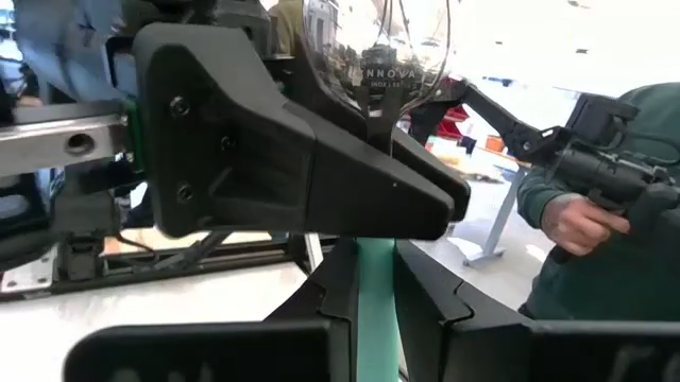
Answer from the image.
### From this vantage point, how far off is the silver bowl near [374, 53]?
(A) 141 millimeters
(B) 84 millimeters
(B)

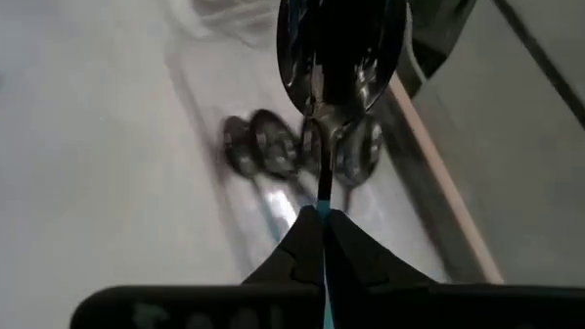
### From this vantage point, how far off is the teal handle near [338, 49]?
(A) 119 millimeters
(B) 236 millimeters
(A)

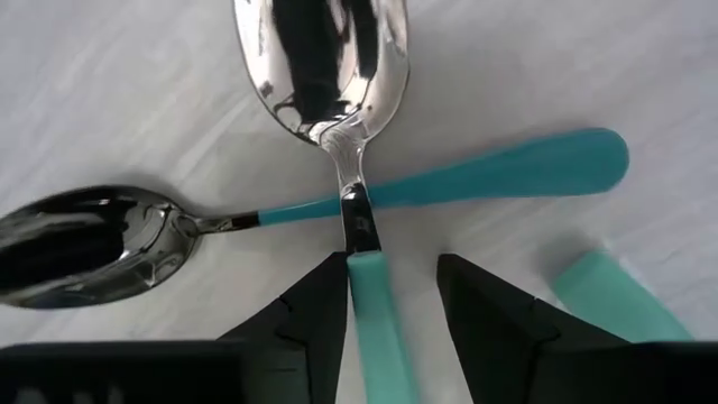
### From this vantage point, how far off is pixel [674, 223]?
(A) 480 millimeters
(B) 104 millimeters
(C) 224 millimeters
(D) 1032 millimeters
(B)

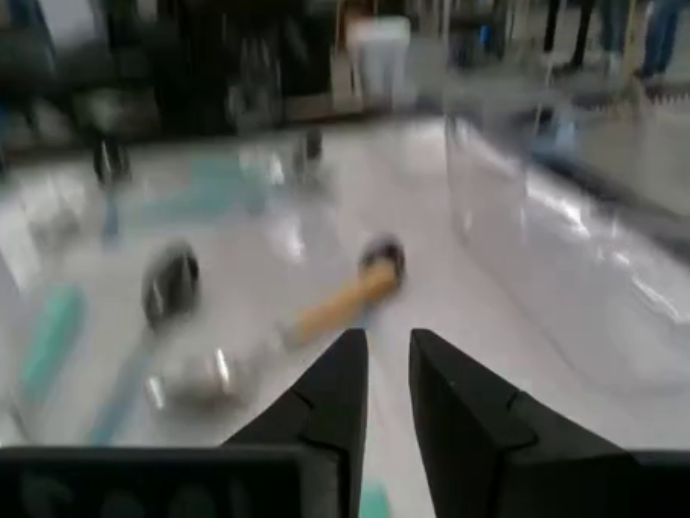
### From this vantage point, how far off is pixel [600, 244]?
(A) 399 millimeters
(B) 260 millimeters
(A)

